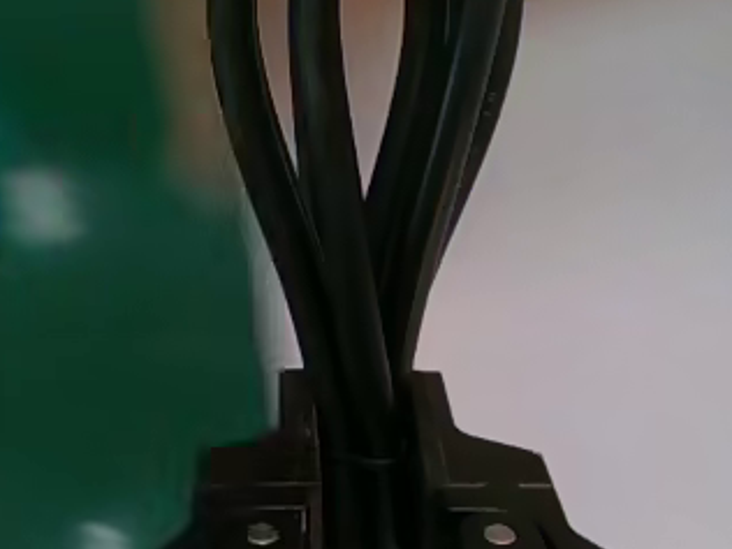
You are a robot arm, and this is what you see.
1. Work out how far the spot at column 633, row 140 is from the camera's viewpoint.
11.2 in
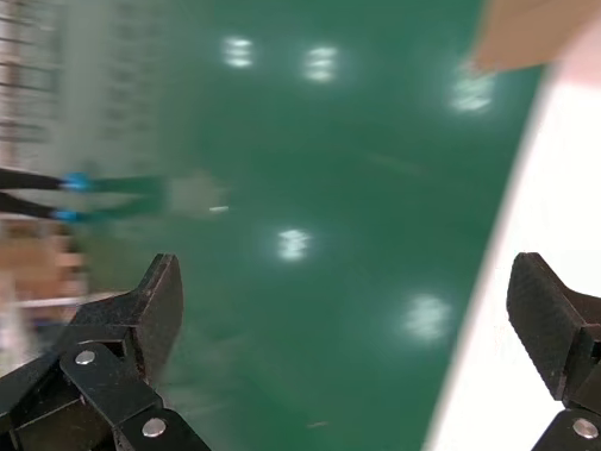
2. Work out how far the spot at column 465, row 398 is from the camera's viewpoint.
14.4 in
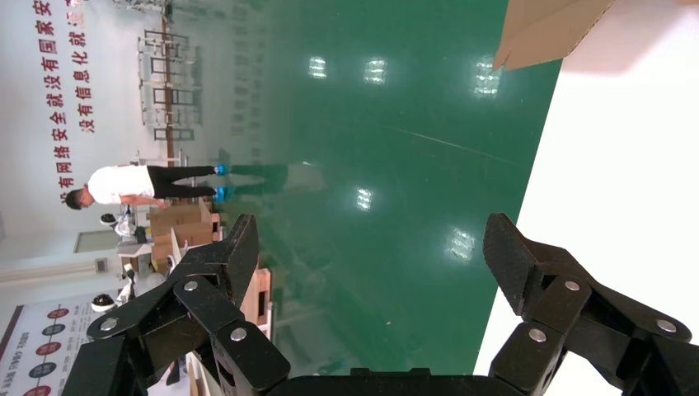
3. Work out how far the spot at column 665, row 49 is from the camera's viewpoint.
9.2 in
